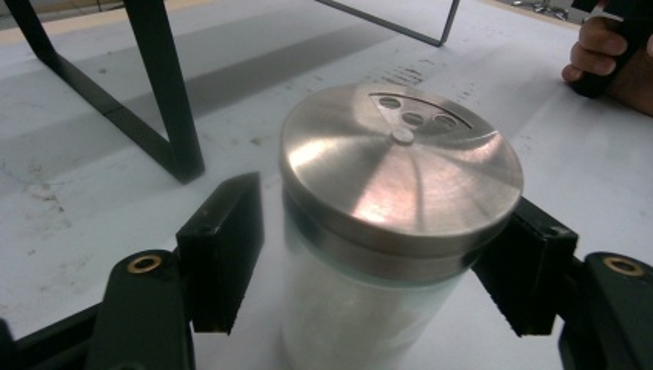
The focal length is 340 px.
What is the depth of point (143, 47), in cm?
13.3
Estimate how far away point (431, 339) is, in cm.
14.2
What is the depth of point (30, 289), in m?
0.14
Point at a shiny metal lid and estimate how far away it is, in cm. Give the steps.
Pixel: (402, 168)
Edges: (282, 147), (507, 216)
Size in the image = √((507 − 282)² + (216 − 147)²) = 235 px
Real size ≈ 4.2 cm
Distance from the camera = focal length × real size / size in the image = 340 × 4.2 / 235 = 6.1 cm
